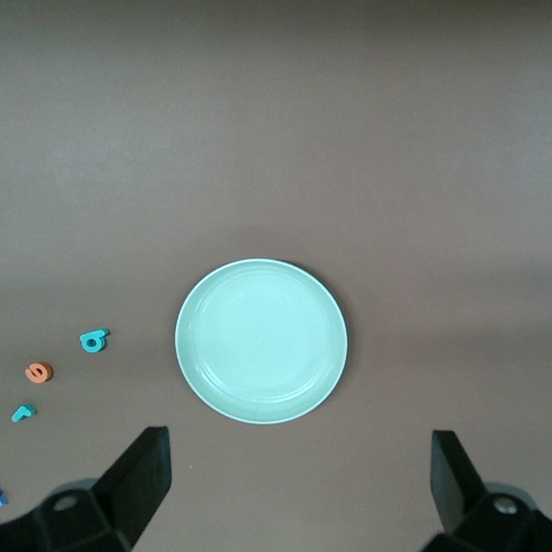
Edge to edge, the blue plate at [260, 330] spans 19.9 cm.
The blue plate at [260, 330] is at a depth of 53.1 cm.
